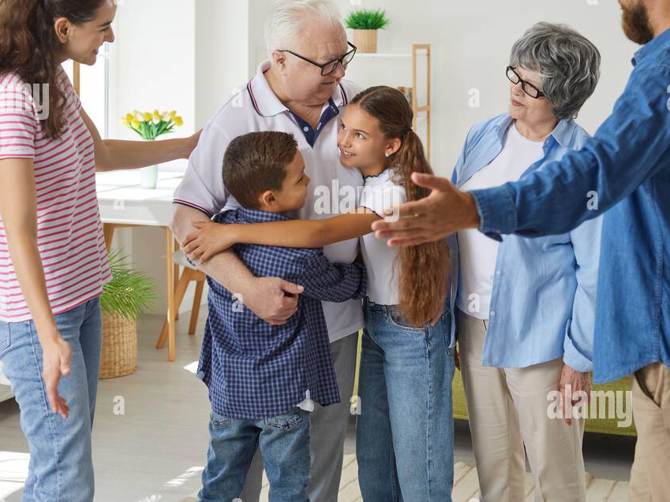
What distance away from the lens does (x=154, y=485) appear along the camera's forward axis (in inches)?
130

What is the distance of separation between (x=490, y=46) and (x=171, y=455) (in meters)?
3.96

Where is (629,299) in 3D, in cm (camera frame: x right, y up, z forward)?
(45, -7, 155)

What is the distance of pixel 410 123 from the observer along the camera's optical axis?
6.59 ft

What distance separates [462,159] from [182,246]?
2.17ft

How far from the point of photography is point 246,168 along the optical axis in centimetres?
196

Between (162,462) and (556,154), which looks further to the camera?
(162,462)

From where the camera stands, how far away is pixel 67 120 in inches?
74.9

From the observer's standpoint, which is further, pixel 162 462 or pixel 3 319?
pixel 162 462

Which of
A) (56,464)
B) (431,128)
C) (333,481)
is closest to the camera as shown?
(56,464)

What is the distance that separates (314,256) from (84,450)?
0.55 metres

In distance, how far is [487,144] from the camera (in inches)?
85.7

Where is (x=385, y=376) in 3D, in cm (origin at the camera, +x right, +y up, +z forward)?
(10, -26, 211)

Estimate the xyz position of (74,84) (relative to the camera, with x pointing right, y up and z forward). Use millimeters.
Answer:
(-1085, 694, 4266)

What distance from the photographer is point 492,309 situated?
6.89ft

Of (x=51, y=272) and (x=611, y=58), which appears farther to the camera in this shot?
(x=611, y=58)

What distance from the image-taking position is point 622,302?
61.4 inches

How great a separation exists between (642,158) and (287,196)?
787mm

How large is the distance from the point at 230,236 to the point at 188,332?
3.77 metres

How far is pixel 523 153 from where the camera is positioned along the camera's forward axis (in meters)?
2.12

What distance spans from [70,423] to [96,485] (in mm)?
1578

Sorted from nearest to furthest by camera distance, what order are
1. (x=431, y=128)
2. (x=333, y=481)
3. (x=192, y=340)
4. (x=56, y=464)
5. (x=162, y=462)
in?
(x=56, y=464)
(x=333, y=481)
(x=162, y=462)
(x=192, y=340)
(x=431, y=128)

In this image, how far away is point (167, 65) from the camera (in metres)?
6.20
